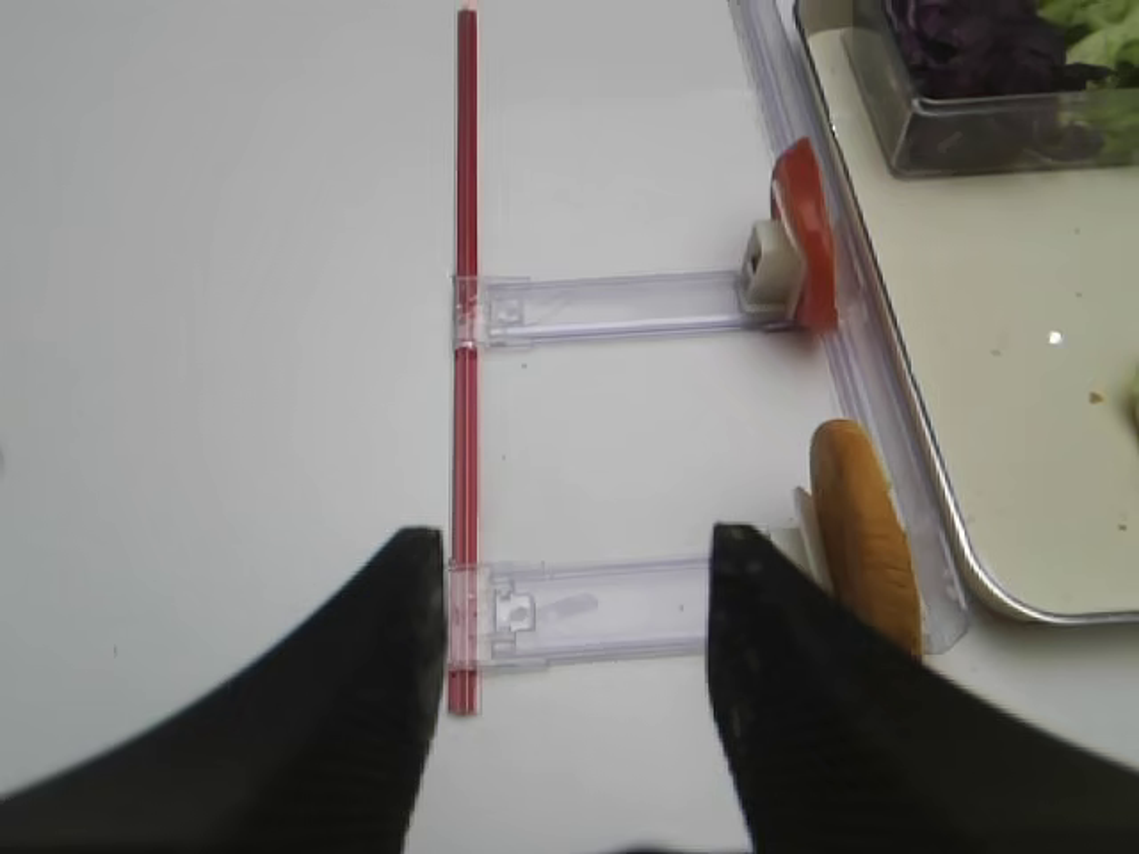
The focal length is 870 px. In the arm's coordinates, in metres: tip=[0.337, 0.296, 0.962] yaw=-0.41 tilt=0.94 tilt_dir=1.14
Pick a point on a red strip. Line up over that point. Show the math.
Red strip: at (465, 340)
Spot straight below the gripper: (558, 796)
Gap right in the picture: about -0.041 m
Gap up in the picture: about 0.188 m
Picture right, in the arm's axes = (cos(yaw), sin(yaw)) = (cos(-0.41), sin(-0.41)) = (0.917, -0.399)
Picture up, in the arm's axes = (-sin(yaw), cos(yaw)) = (0.399, 0.917)
Move = gap right * picture right + gap up * picture up = -0.041 * (0.917, -0.399) + 0.188 * (0.399, 0.917) = (0.037, 0.189) m
Goal = tip + move = (0.337, 0.296) + (0.037, 0.189) = (0.374, 0.485) m
Distance to move = sqrt(0.037^2 + 0.189^2) = 0.193 m
Already lined up (within 0.02 m)? 0.193 >= 0.02, so no
